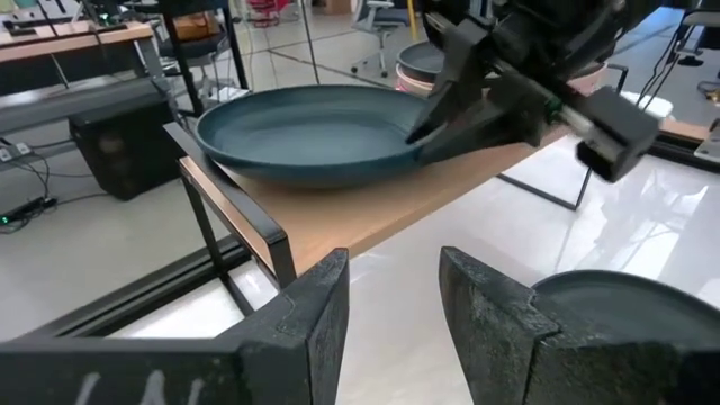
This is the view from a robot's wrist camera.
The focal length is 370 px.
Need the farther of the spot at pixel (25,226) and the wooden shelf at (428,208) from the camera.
the spot at pixel (25,226)
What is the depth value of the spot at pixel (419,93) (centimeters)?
34.6 centimeters
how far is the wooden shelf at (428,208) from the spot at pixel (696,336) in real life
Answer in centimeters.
26.2 centimeters
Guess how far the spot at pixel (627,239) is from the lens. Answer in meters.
0.428 meters
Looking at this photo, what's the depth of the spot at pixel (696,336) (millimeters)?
306 millimeters
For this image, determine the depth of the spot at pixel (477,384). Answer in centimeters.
8.0 centimeters
